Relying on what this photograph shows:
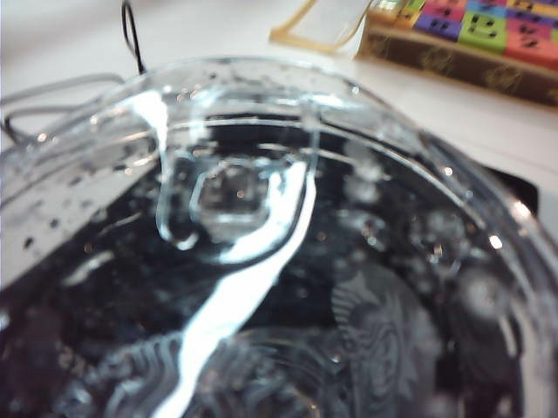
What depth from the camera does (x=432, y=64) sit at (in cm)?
48.7

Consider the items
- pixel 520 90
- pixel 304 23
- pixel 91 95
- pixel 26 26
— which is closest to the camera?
pixel 91 95

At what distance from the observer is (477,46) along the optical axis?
1.528 feet

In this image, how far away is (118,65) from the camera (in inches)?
17.90

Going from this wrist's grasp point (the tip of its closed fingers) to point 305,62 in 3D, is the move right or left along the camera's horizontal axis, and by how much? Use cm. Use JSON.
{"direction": "right", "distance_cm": 3.4}

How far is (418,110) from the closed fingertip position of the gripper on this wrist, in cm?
41.1

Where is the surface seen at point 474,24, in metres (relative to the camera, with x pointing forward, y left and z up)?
(0.479, -0.227, 0.224)

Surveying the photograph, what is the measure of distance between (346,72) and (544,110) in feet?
0.784

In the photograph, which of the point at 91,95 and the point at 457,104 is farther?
the point at 457,104

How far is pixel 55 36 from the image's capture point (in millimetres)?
493

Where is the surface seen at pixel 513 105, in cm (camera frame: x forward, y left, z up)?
(47.4, -27.0, 12.4)

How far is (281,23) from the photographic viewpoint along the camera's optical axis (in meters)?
0.587

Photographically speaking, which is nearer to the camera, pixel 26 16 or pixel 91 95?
pixel 91 95

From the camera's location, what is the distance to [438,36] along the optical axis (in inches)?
18.35

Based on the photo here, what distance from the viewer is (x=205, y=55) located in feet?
1.610

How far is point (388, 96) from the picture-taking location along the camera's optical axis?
0.461 m

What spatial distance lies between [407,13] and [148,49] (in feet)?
1.037

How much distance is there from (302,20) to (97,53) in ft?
0.977

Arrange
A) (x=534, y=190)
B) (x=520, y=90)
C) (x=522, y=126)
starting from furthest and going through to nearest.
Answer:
(x=520, y=90), (x=522, y=126), (x=534, y=190)

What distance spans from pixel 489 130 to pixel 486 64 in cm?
9.6

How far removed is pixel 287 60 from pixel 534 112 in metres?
0.302

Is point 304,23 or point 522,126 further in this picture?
point 304,23

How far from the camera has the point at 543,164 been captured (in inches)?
15.54

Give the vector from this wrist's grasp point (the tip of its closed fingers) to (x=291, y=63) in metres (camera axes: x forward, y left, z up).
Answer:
(0.381, -0.016, 0.215)

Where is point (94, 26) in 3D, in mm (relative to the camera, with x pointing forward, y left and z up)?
(522, 252, 242)

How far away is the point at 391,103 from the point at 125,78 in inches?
11.66
